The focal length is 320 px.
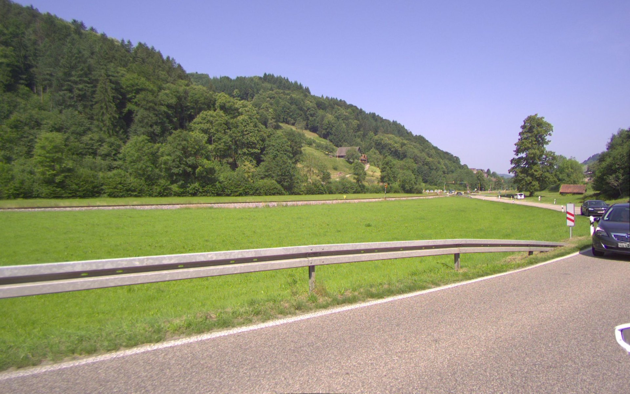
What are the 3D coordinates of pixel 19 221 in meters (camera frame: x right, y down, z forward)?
(-25.49, 1.85, 27.61)

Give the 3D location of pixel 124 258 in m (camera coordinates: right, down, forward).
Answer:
(-10.43, 3.08, 17.46)

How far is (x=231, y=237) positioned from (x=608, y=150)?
88.2m

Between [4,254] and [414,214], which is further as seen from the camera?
[414,214]

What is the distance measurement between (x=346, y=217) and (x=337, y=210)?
31.5ft

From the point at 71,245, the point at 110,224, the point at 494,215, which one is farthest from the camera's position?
the point at 494,215

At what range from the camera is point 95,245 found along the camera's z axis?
1953 cm

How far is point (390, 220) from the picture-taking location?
3674 cm

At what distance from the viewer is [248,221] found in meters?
33.1

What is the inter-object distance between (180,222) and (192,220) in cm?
204

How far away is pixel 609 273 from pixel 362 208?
43338mm

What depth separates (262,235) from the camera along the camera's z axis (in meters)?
25.0

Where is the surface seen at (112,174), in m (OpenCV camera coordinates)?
(-48.74, -5.63, 76.62)

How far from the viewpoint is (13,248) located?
1815 centimetres

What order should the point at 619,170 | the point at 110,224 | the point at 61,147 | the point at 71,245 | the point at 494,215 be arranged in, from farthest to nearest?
the point at 61,147, the point at 619,170, the point at 494,215, the point at 110,224, the point at 71,245

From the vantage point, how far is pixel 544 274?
6847mm

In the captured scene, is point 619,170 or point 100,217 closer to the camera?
point 100,217

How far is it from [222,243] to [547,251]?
17718 mm

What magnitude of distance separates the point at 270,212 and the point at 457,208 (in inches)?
1263

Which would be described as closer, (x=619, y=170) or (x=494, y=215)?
(x=494, y=215)

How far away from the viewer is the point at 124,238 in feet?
71.6

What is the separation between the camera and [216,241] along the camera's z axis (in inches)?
866

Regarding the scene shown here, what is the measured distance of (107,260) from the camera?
673 inches
